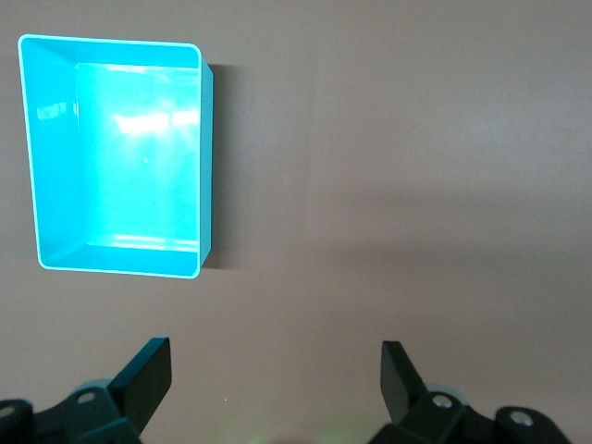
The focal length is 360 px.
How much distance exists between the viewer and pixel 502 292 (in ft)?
2.055

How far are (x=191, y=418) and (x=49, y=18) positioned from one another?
0.731 meters

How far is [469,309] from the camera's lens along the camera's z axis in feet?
2.080

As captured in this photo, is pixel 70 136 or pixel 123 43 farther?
pixel 70 136

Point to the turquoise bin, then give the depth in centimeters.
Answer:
(47, 157), 52.7 centimeters

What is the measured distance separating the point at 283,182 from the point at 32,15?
46.2cm

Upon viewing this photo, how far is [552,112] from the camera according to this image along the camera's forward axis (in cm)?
56.3

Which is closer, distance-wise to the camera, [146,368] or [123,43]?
[146,368]

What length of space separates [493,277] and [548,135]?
249mm

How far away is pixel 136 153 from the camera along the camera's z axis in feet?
1.939

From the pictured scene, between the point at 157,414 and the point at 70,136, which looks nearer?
the point at 70,136

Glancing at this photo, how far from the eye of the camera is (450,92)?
1.839 feet

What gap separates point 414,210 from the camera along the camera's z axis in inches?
23.61

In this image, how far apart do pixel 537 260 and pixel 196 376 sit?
2.126 feet

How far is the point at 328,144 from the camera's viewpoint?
581 mm

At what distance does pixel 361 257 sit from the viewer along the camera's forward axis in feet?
2.029

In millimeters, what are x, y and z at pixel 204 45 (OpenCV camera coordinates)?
(-146, -280, 553)

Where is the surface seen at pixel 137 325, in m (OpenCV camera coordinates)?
(-0.296, 0.182, 0.654)
